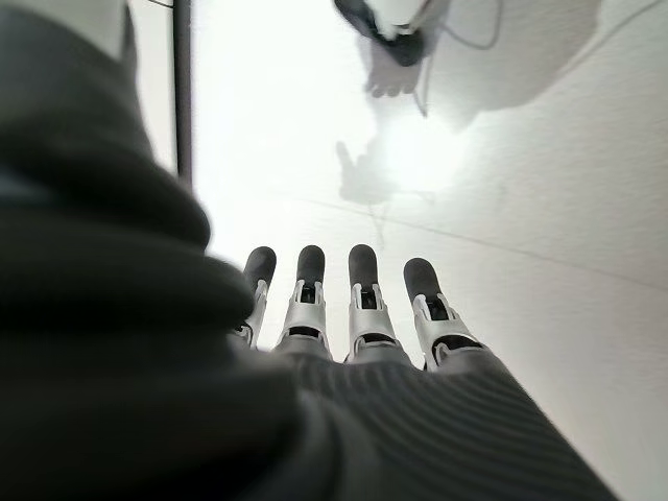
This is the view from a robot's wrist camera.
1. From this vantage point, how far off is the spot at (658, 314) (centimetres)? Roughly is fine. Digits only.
46
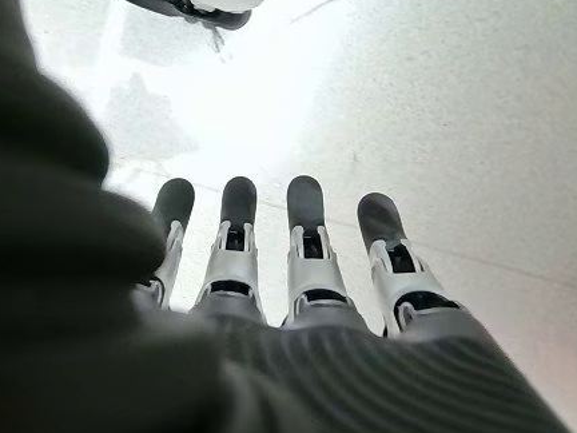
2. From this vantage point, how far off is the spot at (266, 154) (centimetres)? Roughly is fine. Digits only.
52
